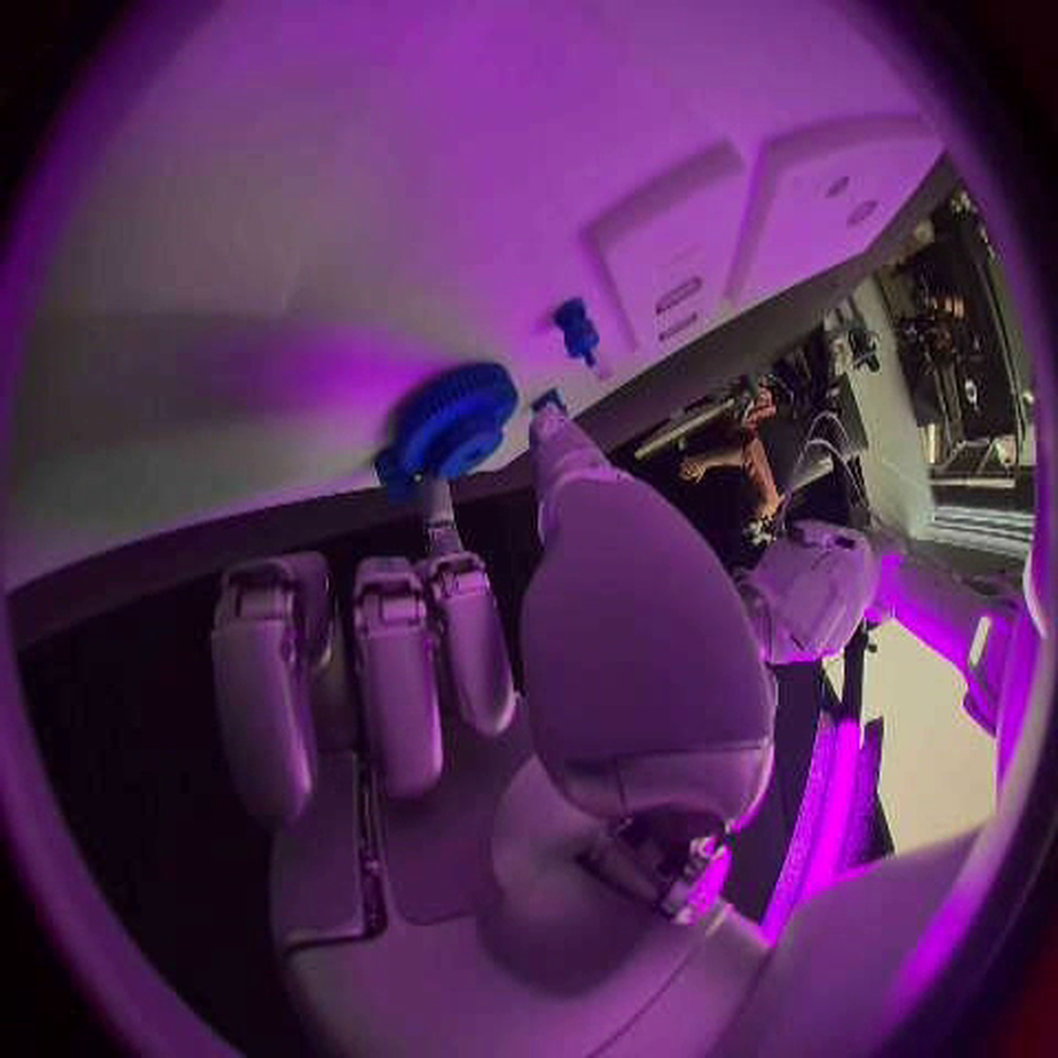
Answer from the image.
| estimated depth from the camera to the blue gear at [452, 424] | 12cm. |
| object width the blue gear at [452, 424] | 4cm. |
